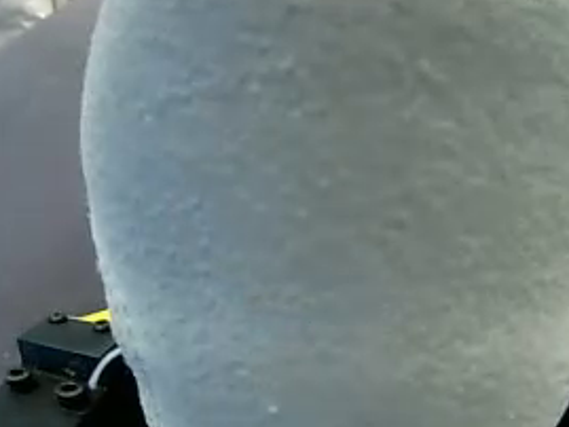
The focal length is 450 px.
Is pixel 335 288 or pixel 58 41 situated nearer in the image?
pixel 335 288

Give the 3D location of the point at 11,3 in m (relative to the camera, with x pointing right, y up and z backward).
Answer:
(-0.541, 0.365, -0.668)

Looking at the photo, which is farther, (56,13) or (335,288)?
(56,13)

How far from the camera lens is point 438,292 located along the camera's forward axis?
43mm

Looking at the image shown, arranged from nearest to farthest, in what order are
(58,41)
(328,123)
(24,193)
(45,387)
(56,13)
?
(328,123), (45,387), (24,193), (58,41), (56,13)

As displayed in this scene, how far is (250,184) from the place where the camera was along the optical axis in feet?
0.140

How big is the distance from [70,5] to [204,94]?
64.3 cm

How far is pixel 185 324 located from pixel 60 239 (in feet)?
0.503

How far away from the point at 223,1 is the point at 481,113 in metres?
0.027

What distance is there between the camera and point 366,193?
0.041 meters

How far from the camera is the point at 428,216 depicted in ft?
0.133

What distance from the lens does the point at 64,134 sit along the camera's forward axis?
0.247 metres

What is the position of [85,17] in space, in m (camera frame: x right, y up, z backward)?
(-0.248, 0.222, -0.463)

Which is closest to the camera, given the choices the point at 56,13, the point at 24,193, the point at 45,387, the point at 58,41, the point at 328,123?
the point at 328,123

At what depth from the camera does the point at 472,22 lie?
0.115ft

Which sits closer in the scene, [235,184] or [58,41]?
[235,184]

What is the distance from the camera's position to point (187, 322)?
5.0 centimetres

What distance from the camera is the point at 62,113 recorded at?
0.269 meters

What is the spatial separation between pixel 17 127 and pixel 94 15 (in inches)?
10.96

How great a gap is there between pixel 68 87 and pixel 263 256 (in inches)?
12.58

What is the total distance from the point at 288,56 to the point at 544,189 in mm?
29

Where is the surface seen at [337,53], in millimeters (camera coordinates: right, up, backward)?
(5, 14, -38)

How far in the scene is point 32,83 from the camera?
1.045ft
